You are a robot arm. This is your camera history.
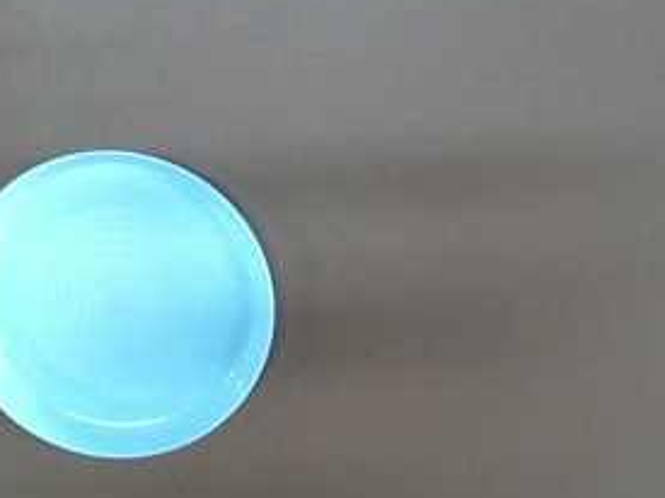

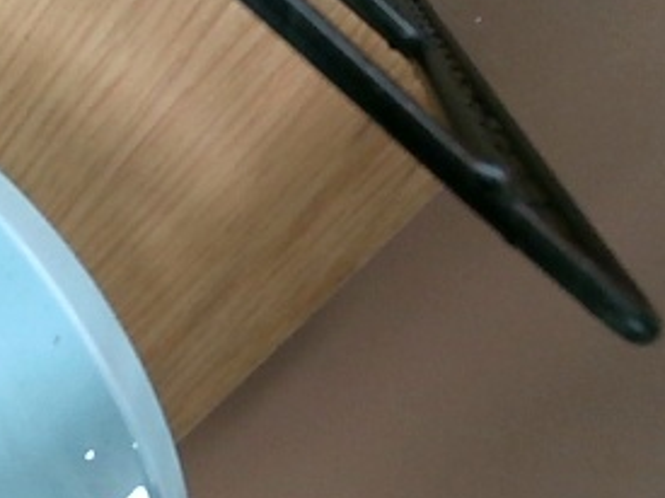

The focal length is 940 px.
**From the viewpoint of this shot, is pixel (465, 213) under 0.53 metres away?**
yes

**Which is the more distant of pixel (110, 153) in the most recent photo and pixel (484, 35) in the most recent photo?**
pixel (484, 35) in the most recent photo

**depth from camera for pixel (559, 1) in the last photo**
approx. 0.337 metres

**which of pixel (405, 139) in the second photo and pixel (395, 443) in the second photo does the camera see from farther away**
pixel (395, 443) in the second photo

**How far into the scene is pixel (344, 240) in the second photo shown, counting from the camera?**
approx. 0.201 metres

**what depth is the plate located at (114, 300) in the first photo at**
approx. 0.544 metres

